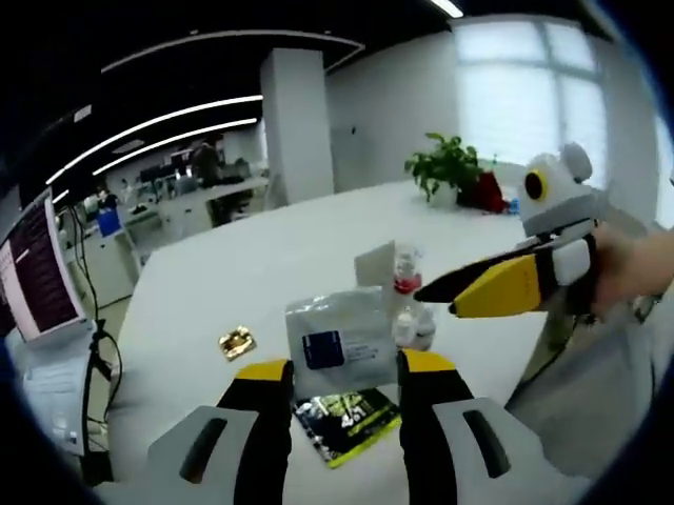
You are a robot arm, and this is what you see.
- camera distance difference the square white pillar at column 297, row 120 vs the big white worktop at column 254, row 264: 75.9 in
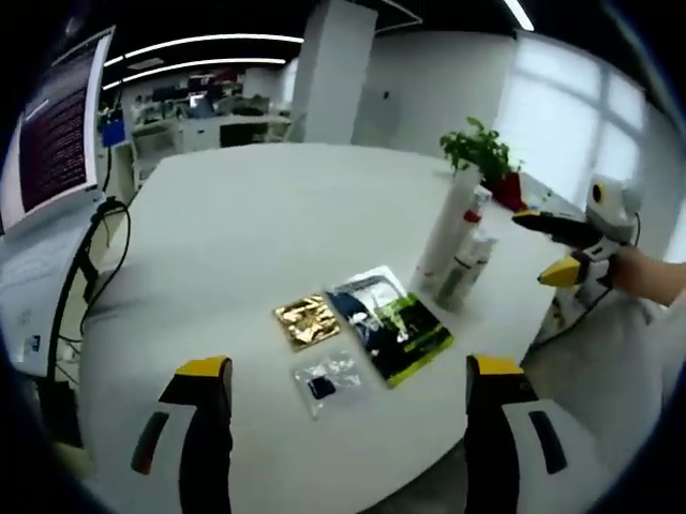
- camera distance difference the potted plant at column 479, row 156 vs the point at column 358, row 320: 21.9 in
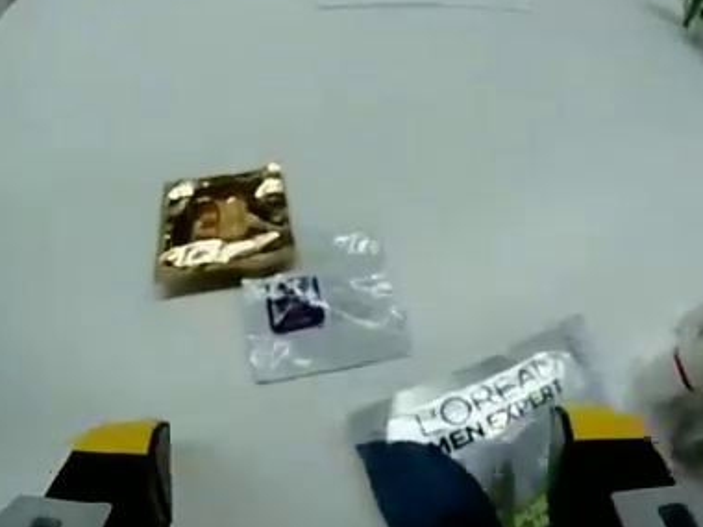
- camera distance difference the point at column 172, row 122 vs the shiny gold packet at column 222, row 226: 1.4 in
